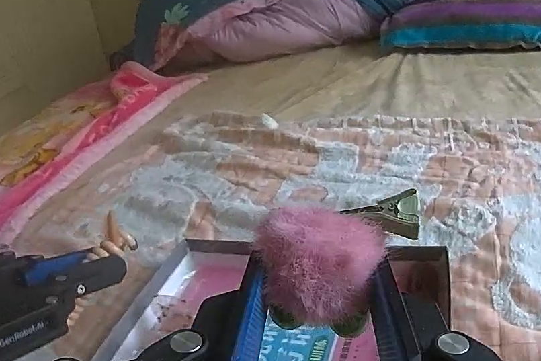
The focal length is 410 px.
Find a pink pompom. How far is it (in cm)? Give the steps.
Pixel: (320, 256)
Endpoints: (256, 244), (367, 283)
Size in pixels = sqrt((367 - 256)^2 + (283 - 244)^2) = 118 px
Physical size ≈ 3.4 cm
Distance = focal length * physical size / size in pixels = 410 * 3.4 / 118 = 11.8 cm
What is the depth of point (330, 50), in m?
1.343
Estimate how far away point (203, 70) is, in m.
1.416
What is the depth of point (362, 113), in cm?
81.7
